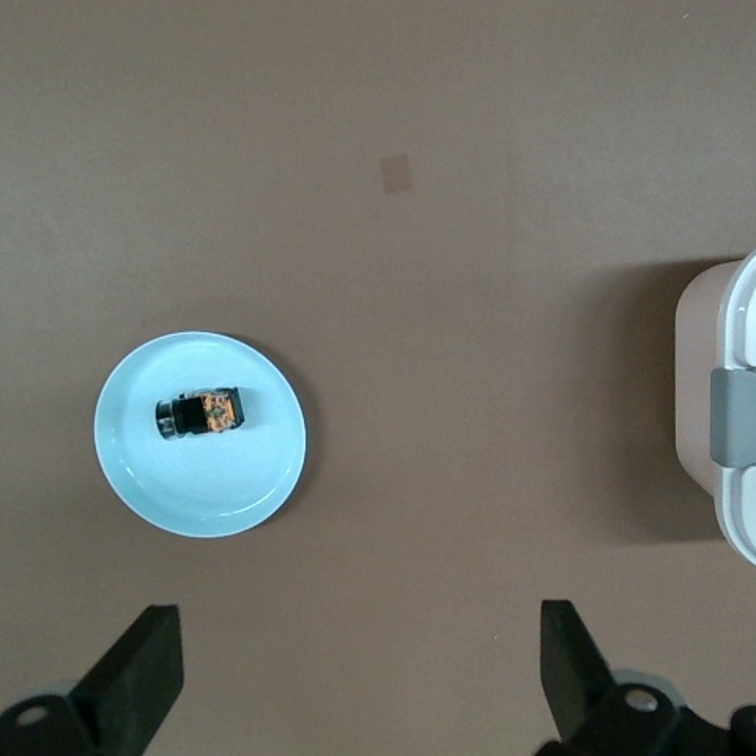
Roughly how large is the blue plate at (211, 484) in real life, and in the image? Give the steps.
Physical span ~ 18.8 cm
Opposite edges: (95, 434), (304, 434)
Apparent span = 304 - 95 = 209 px
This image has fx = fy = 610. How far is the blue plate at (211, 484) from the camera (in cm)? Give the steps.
Distance from the camera = focal length * physical span / apparent span = 610 * 18.8 / 209 = 54.9 cm
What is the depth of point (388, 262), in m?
0.524
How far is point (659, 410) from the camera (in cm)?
54.2
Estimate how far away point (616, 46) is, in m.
0.492
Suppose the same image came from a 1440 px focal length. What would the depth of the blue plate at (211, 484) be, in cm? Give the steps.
Distance from the camera = focal length * physical span / apparent span = 1440 * 18.8 / 209 = 129.5 cm
